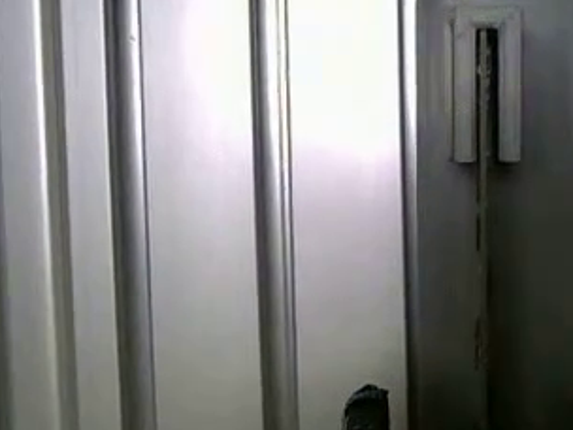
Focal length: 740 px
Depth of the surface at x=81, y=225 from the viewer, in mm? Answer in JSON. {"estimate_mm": 211}
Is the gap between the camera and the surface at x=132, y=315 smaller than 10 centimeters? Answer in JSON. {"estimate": false}
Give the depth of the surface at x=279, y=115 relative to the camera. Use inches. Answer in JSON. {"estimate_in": 7.9}
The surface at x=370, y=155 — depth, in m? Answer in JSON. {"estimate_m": 0.194}
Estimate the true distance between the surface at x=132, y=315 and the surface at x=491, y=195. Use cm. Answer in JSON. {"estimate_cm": 10.2}
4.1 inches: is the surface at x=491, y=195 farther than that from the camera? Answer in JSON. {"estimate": true}
